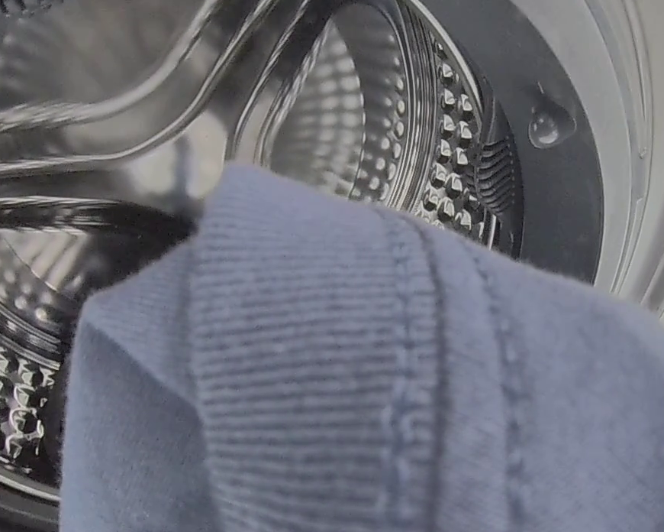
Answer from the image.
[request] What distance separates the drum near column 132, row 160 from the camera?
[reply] 11.7 in.
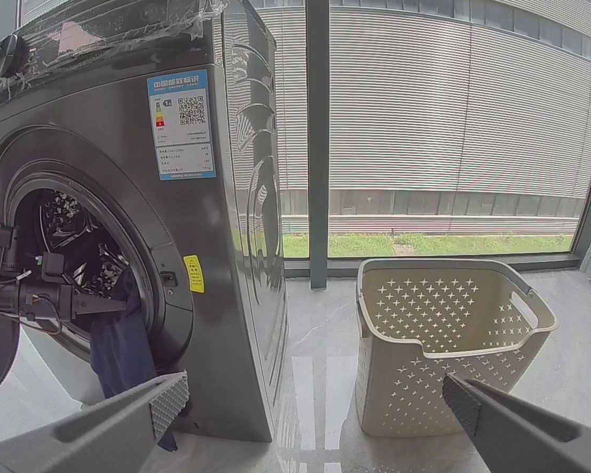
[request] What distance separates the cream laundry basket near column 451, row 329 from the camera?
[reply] 26.0 in.
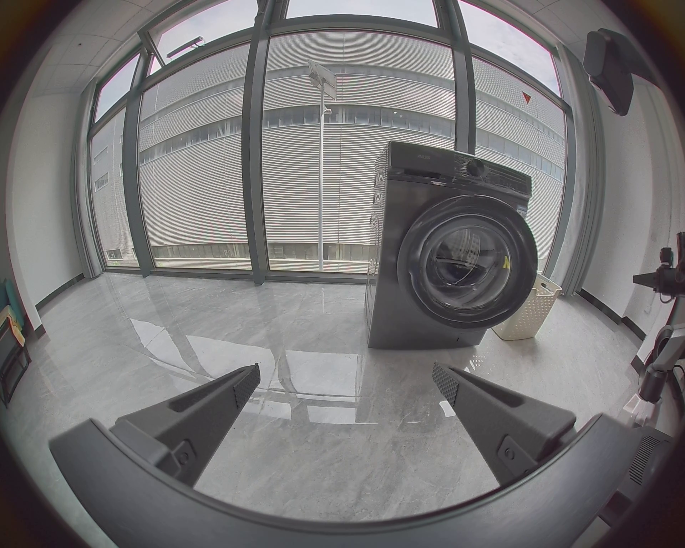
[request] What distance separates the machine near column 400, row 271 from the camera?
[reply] 24.8 in.
